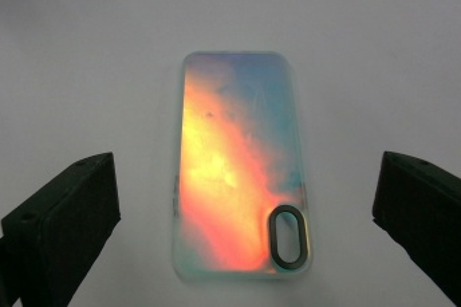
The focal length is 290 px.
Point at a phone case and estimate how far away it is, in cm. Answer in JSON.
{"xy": [241, 239], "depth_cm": 15.5}
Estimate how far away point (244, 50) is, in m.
0.219
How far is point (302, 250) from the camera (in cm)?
15.4
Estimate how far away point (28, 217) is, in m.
0.062
